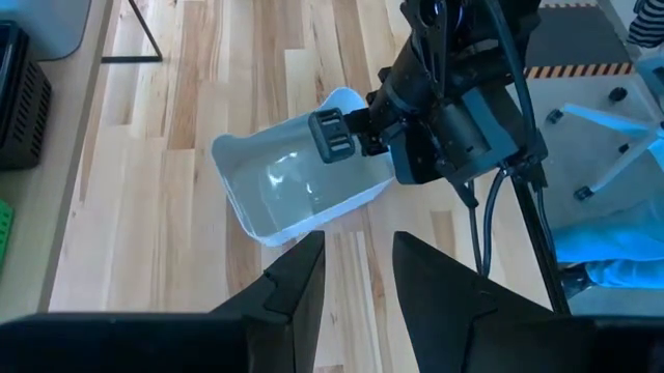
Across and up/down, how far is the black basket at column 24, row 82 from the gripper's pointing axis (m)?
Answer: Left by 0.262 metres and up by 0.045 metres.
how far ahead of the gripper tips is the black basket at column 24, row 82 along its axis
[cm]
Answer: 18.5 centimetres.
